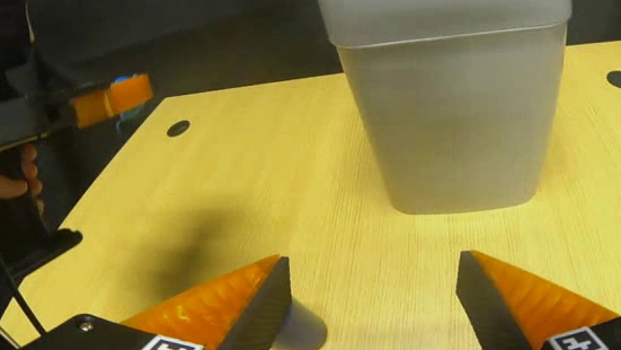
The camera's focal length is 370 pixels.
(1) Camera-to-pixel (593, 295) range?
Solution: It's roughly 243 millimetres from the lens.
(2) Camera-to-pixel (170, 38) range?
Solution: It's roughly 671 millimetres from the lens.
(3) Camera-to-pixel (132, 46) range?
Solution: It's roughly 683 millimetres from the lens.
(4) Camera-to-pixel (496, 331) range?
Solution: It's roughly 100 millimetres from the lens.
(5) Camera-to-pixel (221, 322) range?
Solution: It's roughly 108 millimetres from the lens.
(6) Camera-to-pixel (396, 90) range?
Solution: It's roughly 264 millimetres from the lens.
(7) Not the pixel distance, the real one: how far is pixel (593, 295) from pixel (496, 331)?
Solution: Close to 254 millimetres.
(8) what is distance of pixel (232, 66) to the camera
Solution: Around 705 millimetres.
